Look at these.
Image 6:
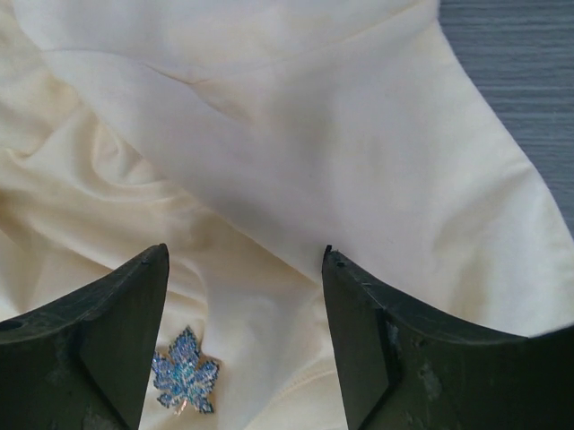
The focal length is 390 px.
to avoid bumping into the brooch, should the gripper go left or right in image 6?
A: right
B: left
A
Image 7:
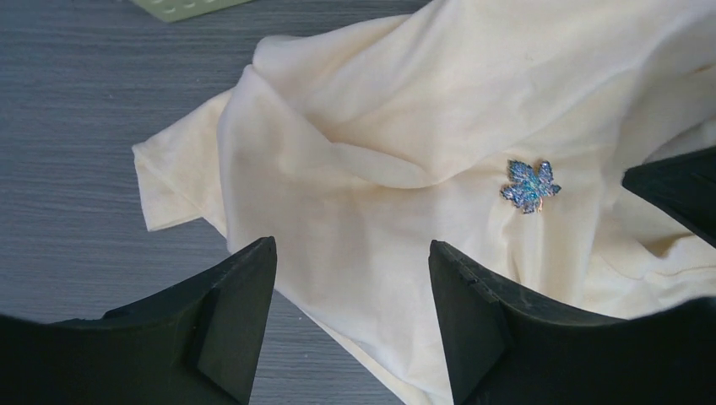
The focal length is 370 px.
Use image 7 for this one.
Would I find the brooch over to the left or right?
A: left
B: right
B
